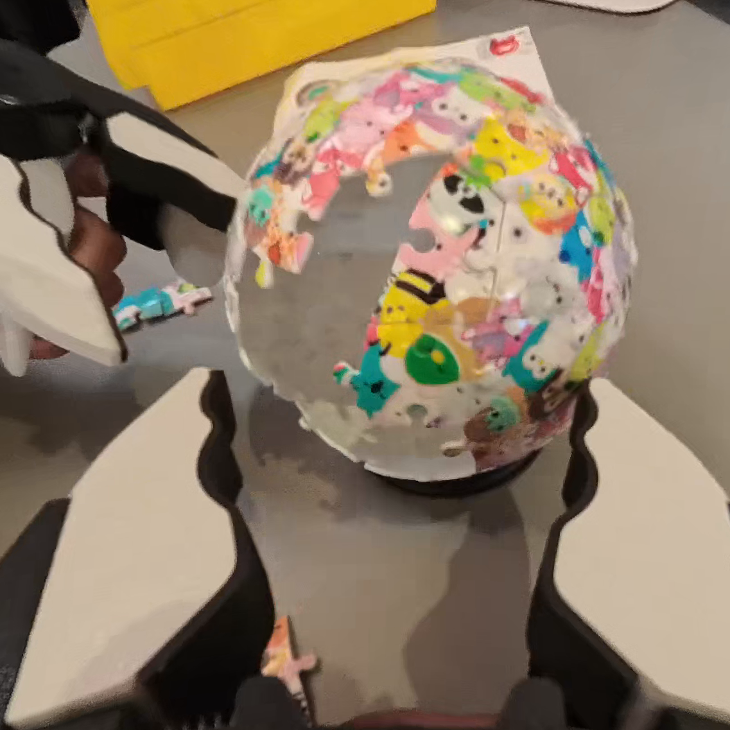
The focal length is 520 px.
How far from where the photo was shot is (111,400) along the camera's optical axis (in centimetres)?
28.6

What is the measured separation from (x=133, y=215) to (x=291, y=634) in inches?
7.36

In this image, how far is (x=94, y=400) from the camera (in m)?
0.290

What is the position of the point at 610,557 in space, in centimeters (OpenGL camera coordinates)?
(3.6, -2.8, -7.1)

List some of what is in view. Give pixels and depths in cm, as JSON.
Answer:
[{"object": "puzzle ball", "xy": [429, 263], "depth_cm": 11.6}]

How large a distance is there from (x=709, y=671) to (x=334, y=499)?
0.555 ft

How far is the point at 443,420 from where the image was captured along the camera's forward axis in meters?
0.128

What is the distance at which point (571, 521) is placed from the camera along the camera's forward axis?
0.255 ft

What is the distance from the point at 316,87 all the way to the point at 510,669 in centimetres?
44.7

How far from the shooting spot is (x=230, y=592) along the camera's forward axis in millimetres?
69

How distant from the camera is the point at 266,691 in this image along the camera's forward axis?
56 millimetres

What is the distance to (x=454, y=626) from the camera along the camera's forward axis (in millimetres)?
171

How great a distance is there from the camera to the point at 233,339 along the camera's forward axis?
0.963 ft

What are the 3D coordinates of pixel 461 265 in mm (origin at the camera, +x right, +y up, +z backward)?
(22, 21, -115)

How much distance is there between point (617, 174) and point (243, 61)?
34.8cm
